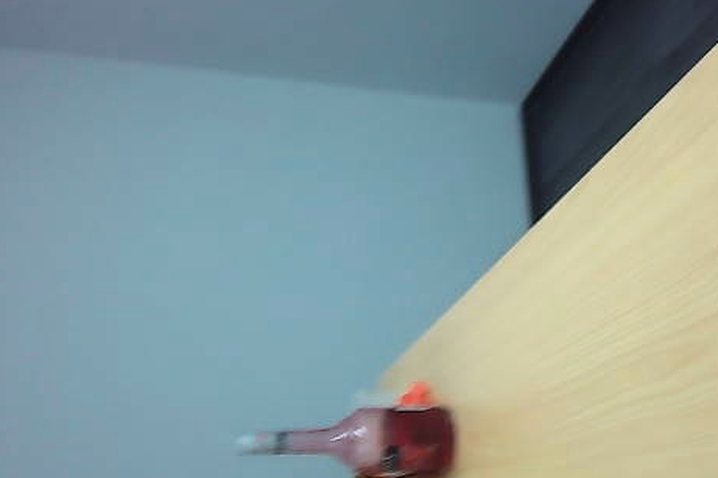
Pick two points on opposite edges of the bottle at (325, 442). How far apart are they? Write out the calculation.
Physical size ≈ 28.4 cm
Endpoints: (239, 442), (454, 442)
Size in pixels = 454 - 239 = 215 px
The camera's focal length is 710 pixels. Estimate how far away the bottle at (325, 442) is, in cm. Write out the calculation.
Depth = focal length * physical size / size in pixels = 710 * 28.4 / 215 = 93.8 cm
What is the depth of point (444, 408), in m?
1.00
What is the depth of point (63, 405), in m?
1.58
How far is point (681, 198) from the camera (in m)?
0.50
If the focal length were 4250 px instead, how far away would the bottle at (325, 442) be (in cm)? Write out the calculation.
Depth = focal length * physical size / size in pixels = 4250 * 28.4 / 215 = 561.4 cm
